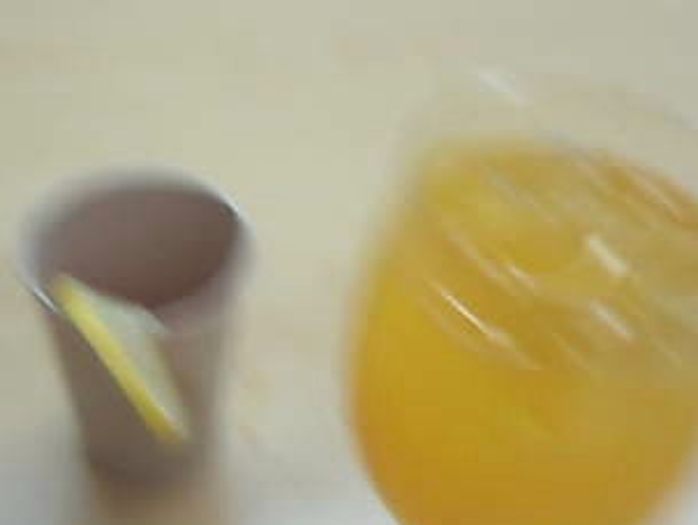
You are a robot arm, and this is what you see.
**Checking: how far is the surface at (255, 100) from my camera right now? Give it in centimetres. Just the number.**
56.4

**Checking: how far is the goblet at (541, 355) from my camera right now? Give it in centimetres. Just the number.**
19.2

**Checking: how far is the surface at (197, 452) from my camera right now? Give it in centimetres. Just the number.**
36.8

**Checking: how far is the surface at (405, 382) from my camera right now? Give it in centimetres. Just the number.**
21.0

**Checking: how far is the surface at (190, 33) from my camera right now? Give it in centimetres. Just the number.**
60.7

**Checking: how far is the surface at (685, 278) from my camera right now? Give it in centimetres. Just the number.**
20.5

